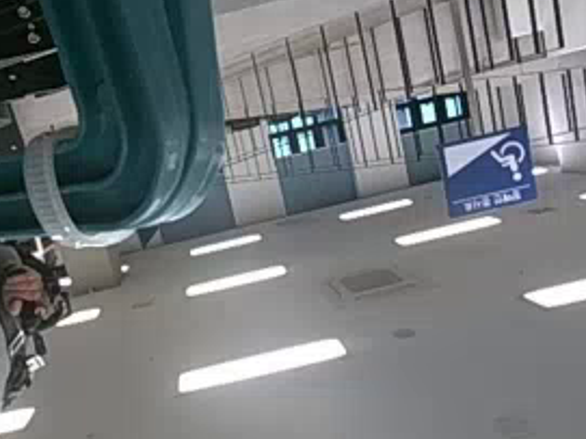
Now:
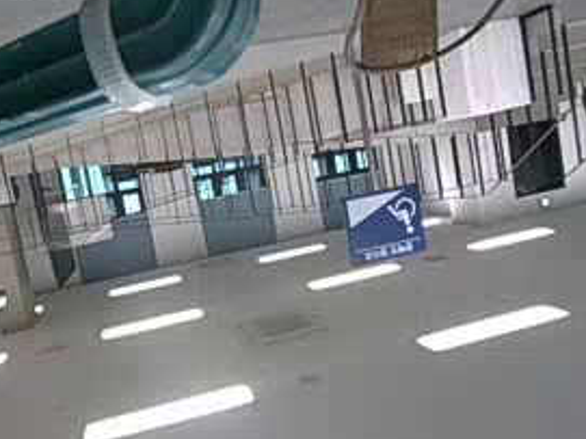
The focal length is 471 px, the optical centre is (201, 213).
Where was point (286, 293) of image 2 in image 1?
[373, 249]
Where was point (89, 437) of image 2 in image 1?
[184, 386]
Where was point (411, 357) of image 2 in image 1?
[520, 313]
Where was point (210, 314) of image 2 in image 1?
[294, 271]
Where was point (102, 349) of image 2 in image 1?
[188, 305]
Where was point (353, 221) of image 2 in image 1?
[451, 169]
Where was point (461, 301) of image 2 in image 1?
[576, 255]
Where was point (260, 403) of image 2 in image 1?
[353, 356]
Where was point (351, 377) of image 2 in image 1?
[450, 332]
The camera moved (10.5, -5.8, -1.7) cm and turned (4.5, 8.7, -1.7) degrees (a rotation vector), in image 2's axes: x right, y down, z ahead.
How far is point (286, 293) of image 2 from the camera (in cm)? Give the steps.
Match in image 1: (373, 249)
Lens distortion: small
With the camera's turn undone = (373, 249) rotated by (-4.5, -8.7, 1.7) degrees = (295, 288)
Shift in x = 295 - 286 = 9 px, too small to triangulate
Depth ≈ 568.3 cm
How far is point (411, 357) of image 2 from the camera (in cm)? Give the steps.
Match in image 1: (520, 313)
Lens distortion: small
With the camera's turn undone = (520, 313) rotated by (-4.5, -8.7, 1.7) degrees = (426, 350)
Shift in x = 426 - 411 = 15 px
Pixels from centre = 426 - 201 = 225 px
Depth = (focal length · move right - pixels from centre · move ahead) / shift = (471 · 10.5 - 225 · (-1.7)) / 15 = (4945.5 - (-382.5)) / 15 = 5328 / 15 = 355.2 cm
